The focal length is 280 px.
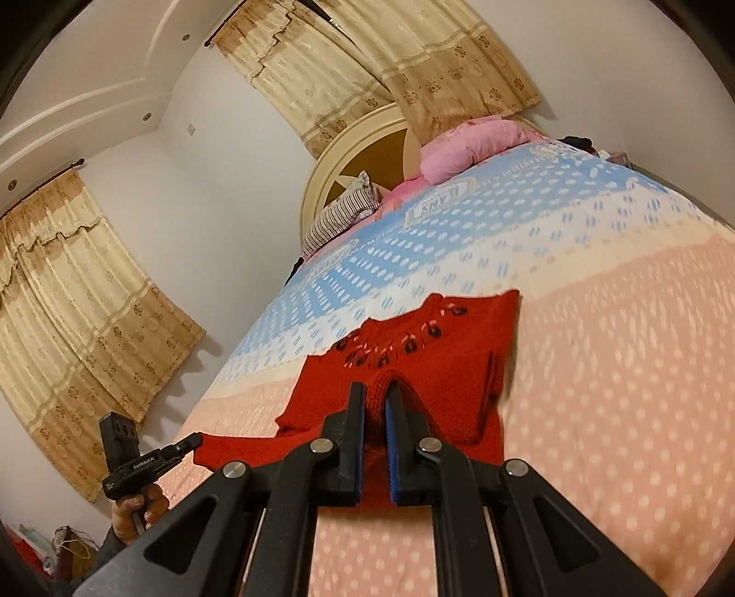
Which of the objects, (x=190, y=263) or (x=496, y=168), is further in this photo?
(x=190, y=263)

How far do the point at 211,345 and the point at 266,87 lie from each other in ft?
6.471

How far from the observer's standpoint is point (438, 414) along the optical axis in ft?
0.882

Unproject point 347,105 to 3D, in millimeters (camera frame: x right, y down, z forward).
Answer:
(-143, -1376, 1469)

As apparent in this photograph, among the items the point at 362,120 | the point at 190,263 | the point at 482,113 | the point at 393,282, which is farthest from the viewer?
the point at 190,263

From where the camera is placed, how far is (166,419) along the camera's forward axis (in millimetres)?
1422

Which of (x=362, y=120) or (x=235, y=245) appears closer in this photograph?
(x=362, y=120)

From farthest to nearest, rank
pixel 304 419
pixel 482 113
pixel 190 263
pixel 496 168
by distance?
pixel 190 263, pixel 482 113, pixel 496 168, pixel 304 419

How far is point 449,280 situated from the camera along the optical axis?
50.1cm

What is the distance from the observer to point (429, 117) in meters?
1.356

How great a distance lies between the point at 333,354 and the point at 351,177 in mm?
1584

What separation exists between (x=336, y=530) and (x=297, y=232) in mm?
2265

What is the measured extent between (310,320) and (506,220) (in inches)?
22.98

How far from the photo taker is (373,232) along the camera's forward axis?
3.946 ft

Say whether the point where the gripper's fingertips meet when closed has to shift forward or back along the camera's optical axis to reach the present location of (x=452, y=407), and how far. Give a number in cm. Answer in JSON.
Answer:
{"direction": "forward", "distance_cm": 13.2}

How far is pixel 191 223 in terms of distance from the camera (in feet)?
6.531

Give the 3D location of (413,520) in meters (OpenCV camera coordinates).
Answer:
(0.039, 0.183, 0.201)

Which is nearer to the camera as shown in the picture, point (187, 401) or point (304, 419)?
point (304, 419)

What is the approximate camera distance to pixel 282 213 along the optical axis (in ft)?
7.030

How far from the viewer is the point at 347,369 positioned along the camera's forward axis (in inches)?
18.37

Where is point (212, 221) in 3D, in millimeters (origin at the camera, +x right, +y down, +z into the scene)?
(-1423, -855, 2167)

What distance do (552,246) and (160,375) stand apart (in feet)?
6.771

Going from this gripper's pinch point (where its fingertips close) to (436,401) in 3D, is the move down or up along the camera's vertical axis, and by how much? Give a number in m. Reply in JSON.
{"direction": "down", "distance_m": 0.053}

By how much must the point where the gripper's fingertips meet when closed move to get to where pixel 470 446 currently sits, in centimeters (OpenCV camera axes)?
(9.1, 8.3, 9.8)

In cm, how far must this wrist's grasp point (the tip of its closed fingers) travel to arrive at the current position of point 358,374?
31.1

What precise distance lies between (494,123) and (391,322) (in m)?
1.169

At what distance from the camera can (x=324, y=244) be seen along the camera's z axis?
1.798 metres
